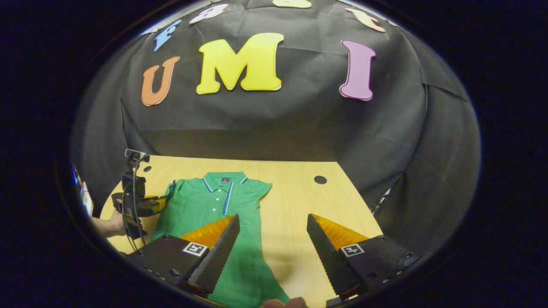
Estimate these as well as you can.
Say the depth of the spot at pixel [308, 116]. In centimeters, please. Leave out the unit. 48.7
Depth comparison between the spot at pixel [361, 122] and the spot at pixel [356, 148]: which is farther? spot at pixel [356, 148]
Find the distance between the spot at pixel [361, 122] and the spot at pixel [237, 106]. In centimeters, please. Leave out the unit. 50.3
Would you say the spot at pixel [263, 185] lies more than 30 cm from where the camera is? Yes
Next: the spot at pixel [236, 136] or the spot at pixel [237, 106], which is closer to the camera? spot at pixel [237, 106]
Tell me the distance from the camera to the spot at pixel [201, 239]. In centimeters, please. Leave out the unit. 8.1
Can you estimate how far the spot at pixel [236, 136] is from the spot at pixel [308, 116] (centimeters)? Leave out the unit. 29.7
